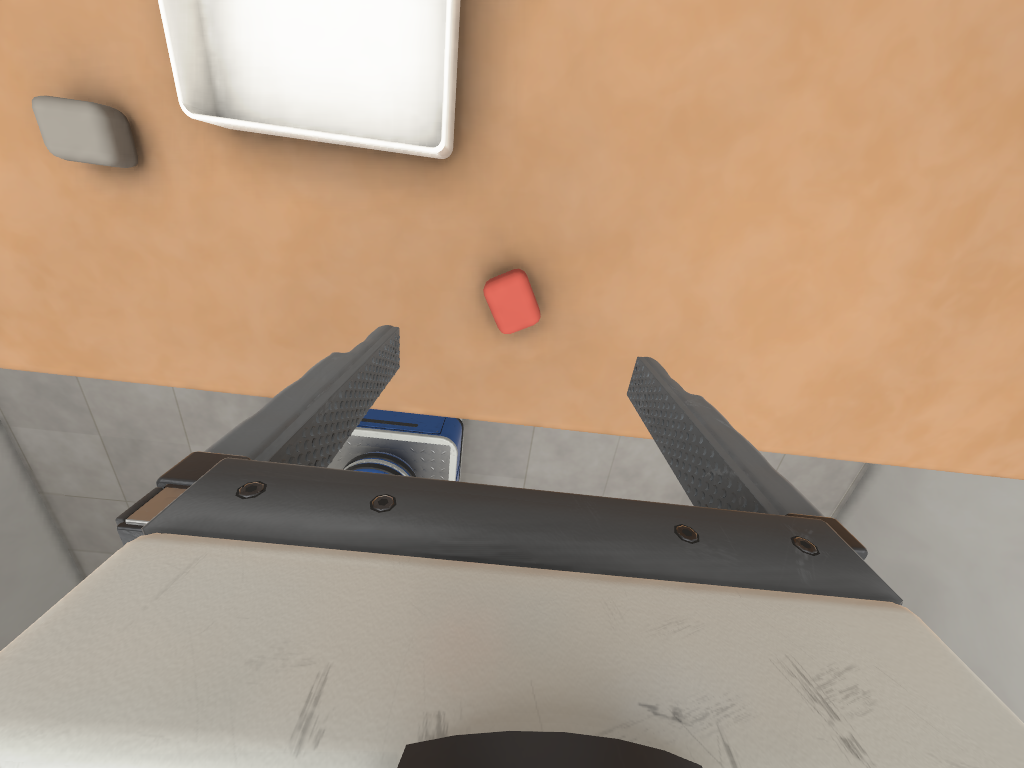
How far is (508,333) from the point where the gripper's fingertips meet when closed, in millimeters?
93

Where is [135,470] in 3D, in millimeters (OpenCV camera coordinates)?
(-1380, 317, 1377)

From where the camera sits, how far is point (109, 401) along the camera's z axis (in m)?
1.26

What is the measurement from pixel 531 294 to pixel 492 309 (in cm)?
3.2

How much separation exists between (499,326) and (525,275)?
0.141 ft

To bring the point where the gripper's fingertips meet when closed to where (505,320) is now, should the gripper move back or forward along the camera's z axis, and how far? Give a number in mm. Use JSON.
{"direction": "forward", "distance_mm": 80}

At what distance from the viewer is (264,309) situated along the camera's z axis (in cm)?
31.3

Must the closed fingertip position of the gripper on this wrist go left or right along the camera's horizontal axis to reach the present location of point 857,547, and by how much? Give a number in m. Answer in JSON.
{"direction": "right", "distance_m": 0.079}

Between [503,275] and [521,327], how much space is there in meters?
0.04

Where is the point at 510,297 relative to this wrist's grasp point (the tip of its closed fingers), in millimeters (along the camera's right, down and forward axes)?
(-4, -52, 73)

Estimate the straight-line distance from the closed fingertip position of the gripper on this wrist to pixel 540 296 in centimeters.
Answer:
11.7

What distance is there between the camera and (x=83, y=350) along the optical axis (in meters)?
0.33

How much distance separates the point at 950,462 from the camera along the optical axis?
1.228ft

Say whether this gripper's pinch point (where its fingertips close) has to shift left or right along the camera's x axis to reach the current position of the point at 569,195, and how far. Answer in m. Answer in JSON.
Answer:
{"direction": "right", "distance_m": 0.039}

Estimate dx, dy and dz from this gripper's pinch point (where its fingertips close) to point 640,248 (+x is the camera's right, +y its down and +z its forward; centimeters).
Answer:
(9.7, -9.3, 8.3)

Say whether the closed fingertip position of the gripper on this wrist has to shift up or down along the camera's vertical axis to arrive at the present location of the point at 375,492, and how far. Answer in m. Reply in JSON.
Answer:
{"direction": "down", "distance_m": 0.033}

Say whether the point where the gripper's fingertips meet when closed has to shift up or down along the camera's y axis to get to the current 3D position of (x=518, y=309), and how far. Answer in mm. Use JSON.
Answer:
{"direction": "up", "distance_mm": 44}

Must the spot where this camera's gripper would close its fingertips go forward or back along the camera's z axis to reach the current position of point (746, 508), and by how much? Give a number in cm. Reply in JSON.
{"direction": "back", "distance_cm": 10.0}

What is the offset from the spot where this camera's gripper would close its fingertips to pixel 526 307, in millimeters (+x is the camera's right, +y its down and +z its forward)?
(8, -46, 76)

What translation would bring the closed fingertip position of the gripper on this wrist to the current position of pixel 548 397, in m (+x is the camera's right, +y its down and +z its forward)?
(0.031, 0.025, 0.138)
